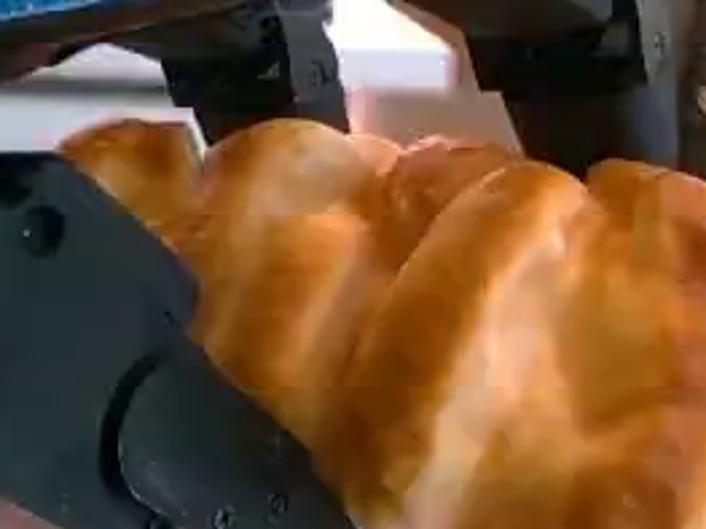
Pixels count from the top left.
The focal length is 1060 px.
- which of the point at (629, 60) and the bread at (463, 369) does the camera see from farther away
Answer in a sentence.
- The point at (629, 60) lies farther out.
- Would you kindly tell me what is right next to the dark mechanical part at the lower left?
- Glossy, golden-brown items that look like bread are right next to it.
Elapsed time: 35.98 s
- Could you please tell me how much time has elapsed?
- The elapsed time is 35.98 s.
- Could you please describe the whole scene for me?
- Shiny, golden-brown items that look like bread or pastries fill much of the view in a close-up, slightly blurry photo. A dark mechanical part with visible screws takes up the lower left, and more dark parts are at the top. Pale, box-like surfaces can be seen in the background.
